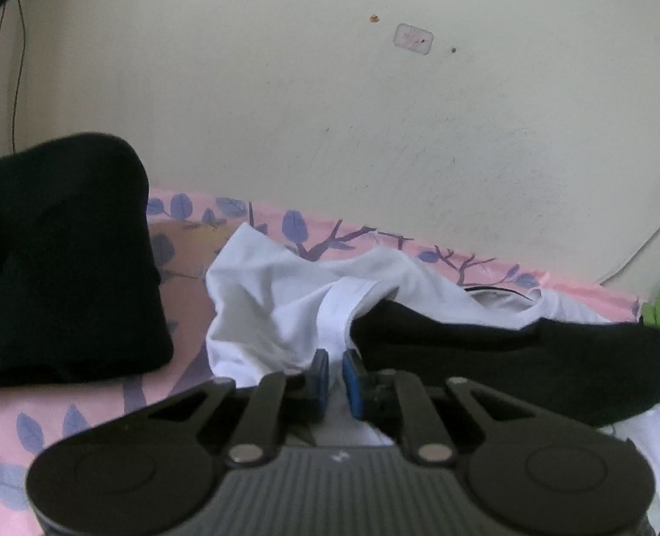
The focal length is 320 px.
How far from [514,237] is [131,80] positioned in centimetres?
49.3

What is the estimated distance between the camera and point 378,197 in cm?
34.3

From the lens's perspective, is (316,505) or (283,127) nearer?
(316,505)

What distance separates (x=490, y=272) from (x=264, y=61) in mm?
346

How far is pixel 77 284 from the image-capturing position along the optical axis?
14.0 centimetres

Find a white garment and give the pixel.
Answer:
(281, 297)

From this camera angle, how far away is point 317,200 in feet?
1.147

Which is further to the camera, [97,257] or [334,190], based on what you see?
[334,190]

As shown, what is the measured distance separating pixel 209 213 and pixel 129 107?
170mm

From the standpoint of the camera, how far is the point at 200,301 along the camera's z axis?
224 mm

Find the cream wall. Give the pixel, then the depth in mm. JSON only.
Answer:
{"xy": [332, 117], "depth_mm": 300}

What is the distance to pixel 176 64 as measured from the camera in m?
0.270

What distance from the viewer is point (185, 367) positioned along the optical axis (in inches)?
6.75

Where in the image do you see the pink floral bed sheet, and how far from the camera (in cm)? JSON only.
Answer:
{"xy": [190, 306], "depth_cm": 21.8}

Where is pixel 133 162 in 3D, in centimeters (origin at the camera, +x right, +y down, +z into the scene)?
(-15.6, -8.6, 21.5)

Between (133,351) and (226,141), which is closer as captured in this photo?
(133,351)

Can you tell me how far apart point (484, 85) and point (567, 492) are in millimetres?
339

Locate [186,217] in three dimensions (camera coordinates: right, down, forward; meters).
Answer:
(-0.156, -0.056, 0.326)

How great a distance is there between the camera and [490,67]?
0.823ft

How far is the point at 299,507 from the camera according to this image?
0.145 feet

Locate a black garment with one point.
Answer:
(517, 361)
